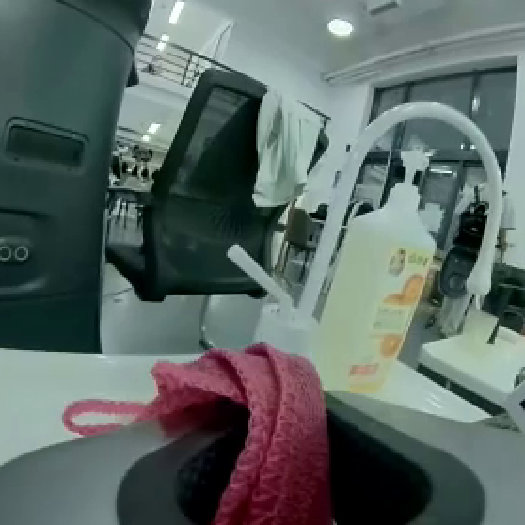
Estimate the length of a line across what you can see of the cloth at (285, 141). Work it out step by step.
Actual size ≈ 28.2 cm
Edges: (273, 205), (294, 100)
Apparent size = √((294 − 273)² + (205 − 100)²) = 107 px
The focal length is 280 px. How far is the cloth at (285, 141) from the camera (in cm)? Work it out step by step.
Distance = focal length × actual size / apparent size = 280 × 28.2 / 107 = 73.8 cm
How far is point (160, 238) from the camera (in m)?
0.71
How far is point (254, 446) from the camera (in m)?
0.07
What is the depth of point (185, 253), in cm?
76.0
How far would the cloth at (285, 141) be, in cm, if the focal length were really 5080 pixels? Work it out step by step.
Distance = focal length × actual size / apparent size = 5080 × 28.2 / 107 = 1338.8 cm
